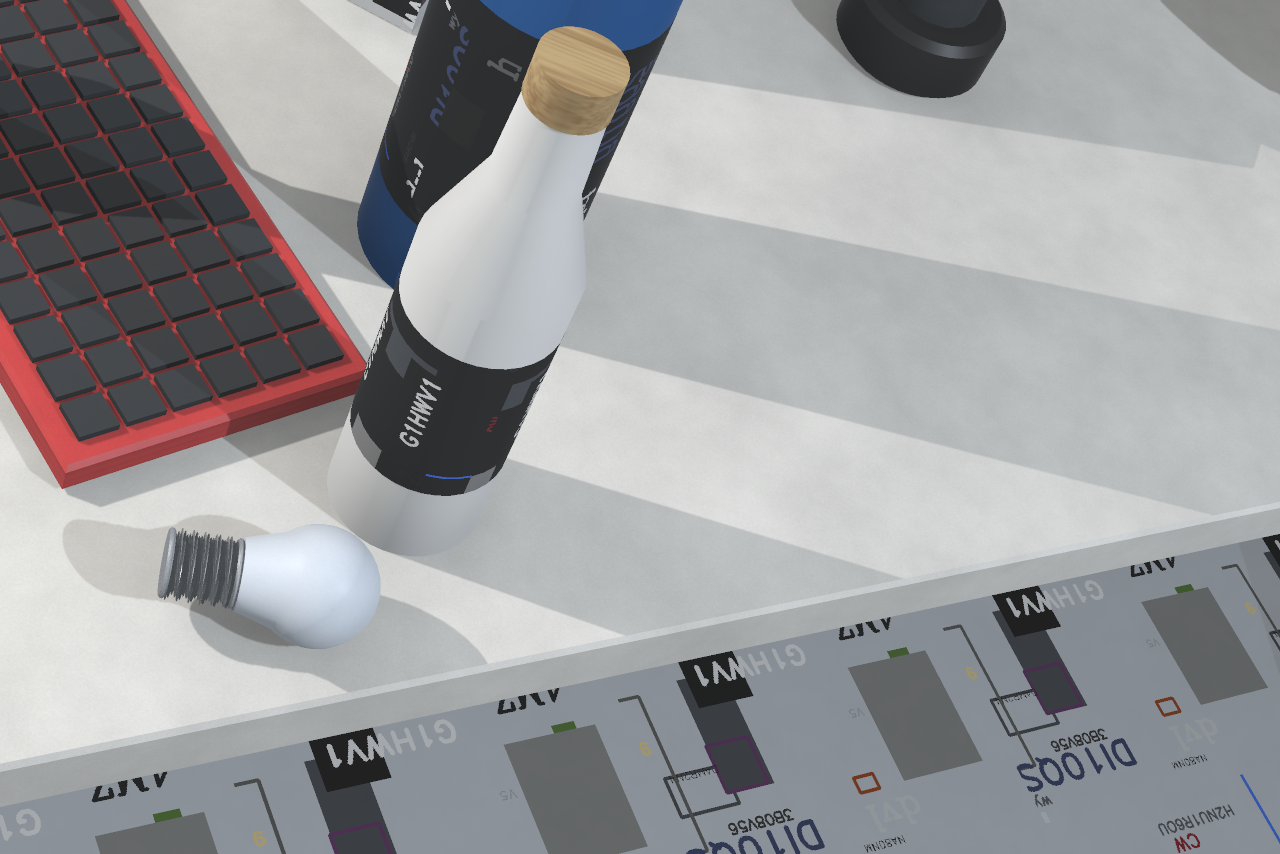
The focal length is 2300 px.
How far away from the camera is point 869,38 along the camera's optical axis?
43.37 inches

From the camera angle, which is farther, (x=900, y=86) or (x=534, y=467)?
(x=900, y=86)

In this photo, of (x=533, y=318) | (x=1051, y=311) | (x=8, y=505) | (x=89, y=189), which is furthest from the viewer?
(x=1051, y=311)

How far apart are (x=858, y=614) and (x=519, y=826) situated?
0.946 m

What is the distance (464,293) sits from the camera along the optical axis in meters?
0.751

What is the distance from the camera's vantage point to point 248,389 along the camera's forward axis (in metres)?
0.863

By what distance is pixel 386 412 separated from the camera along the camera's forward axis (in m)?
0.806

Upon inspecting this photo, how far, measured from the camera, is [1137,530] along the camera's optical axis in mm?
988

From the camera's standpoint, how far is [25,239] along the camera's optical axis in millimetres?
868

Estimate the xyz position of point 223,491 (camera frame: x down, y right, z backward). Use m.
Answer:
(0.024, -0.154, -0.849)

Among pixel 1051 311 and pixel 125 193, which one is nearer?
pixel 125 193

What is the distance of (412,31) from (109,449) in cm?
28.8

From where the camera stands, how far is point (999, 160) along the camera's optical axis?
1109 millimetres

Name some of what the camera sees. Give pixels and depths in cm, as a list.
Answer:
- bottle (478,312): 75.3 cm

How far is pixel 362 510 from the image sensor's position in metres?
0.846

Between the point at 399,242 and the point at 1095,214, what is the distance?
369 millimetres

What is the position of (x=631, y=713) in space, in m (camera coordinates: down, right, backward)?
(0.241, -0.007, -1.932)

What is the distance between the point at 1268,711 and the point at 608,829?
692 mm
